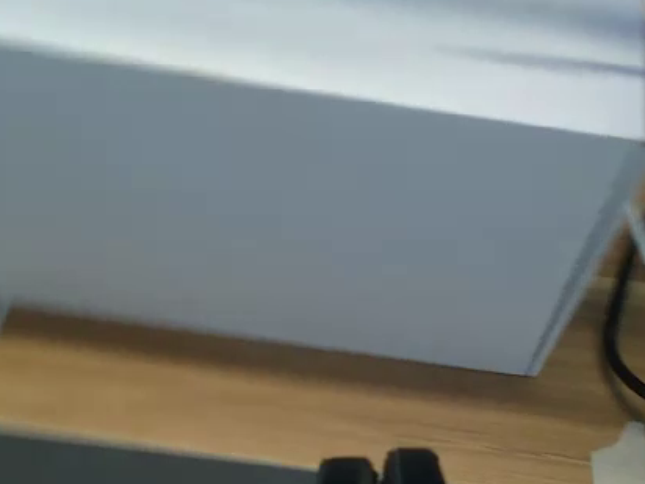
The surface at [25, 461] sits 461 mm from the camera.
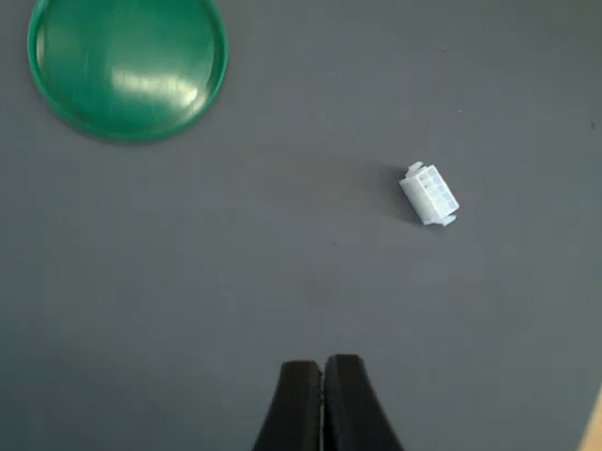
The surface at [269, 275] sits 306 mm from the camera.
